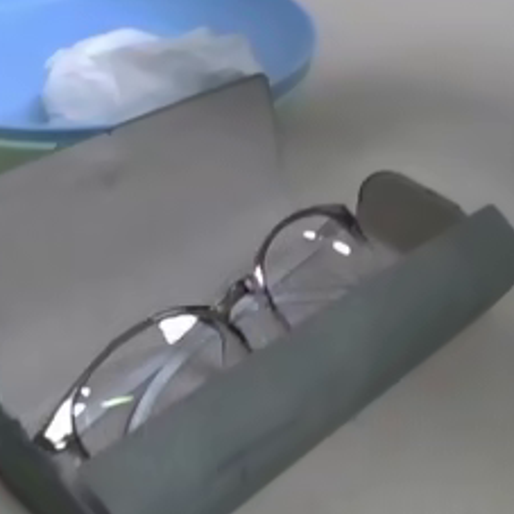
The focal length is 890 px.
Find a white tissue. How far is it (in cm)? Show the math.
Pixel: (116, 78)
Edge pixels: (44, 101), (237, 36)
Span in pixels = √((237 - 44)² + (101 - 36)²) = 204 px
Actual span ≈ 7.4 cm
Distance from the camera = focal length · actual span / span in pixels = 890 · 7.4 / 204 = 32.3 cm
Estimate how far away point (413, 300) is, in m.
0.232
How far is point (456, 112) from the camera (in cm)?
39.1
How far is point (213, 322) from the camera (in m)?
0.221
